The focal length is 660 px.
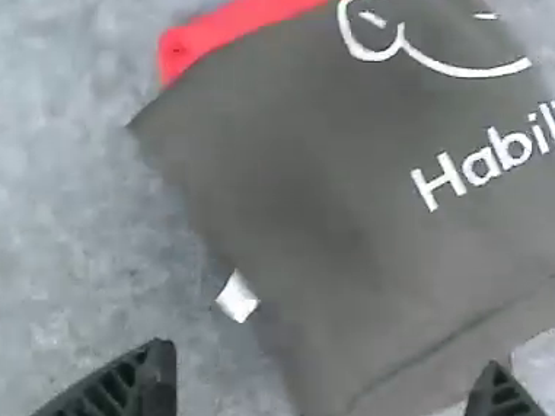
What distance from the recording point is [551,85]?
13.09 inches

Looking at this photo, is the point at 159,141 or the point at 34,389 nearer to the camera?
the point at 159,141

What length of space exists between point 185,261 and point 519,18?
193 mm

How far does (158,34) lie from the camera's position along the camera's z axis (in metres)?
0.281

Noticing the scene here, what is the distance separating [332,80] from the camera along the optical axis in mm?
256

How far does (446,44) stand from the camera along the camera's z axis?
0.273 m

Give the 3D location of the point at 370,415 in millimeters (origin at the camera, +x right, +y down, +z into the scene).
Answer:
(37, 83, 261)

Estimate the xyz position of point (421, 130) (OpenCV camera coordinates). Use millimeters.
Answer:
(57, -31, 269)

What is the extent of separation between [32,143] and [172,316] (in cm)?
9.4

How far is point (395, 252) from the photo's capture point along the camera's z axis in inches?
10.42

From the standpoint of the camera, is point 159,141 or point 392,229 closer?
point 159,141

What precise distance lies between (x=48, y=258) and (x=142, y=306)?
0.146ft

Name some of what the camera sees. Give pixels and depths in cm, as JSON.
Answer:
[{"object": "folded dark grey shirt", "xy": [386, 210], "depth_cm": 26.3}]

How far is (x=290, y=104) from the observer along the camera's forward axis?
250 mm

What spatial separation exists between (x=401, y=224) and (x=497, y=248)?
0.150 ft

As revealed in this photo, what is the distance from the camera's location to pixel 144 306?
281mm

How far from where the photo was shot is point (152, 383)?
11.3cm
